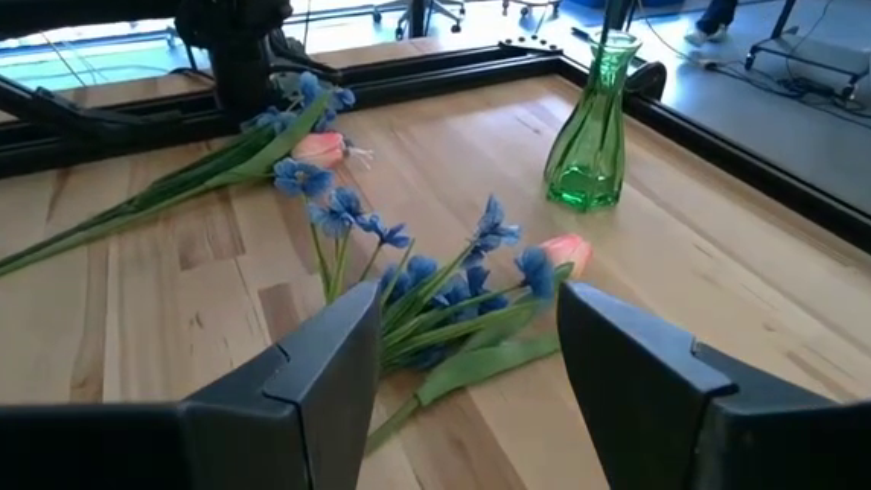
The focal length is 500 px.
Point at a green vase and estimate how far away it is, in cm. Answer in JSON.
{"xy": [583, 165], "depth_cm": 38.5}
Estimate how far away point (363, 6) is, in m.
3.274
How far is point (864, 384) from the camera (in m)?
0.271
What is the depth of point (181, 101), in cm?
48.8
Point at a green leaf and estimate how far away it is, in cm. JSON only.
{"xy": [475, 365], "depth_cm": 26.5}
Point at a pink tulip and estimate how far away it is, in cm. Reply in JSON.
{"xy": [567, 248], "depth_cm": 31.1}
